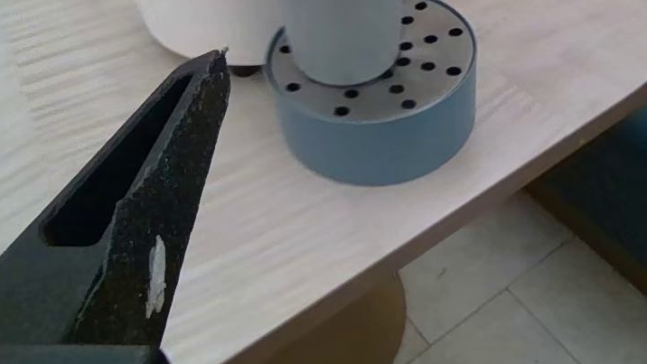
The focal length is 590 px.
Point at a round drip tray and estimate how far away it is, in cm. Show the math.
Location: (372, 131)
Edge pixels: (281, 124), (475, 65)
Apparent size = sqrt((475 - 281)^2 + (124 - 65)^2) = 203 px
Actual size ≈ 11.1 cm
Depth = focal length * actual size / apparent size = 590 * 11.1 / 203 = 32.3 cm
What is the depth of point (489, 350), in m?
0.961
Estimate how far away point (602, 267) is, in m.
1.051
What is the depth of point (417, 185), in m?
0.325
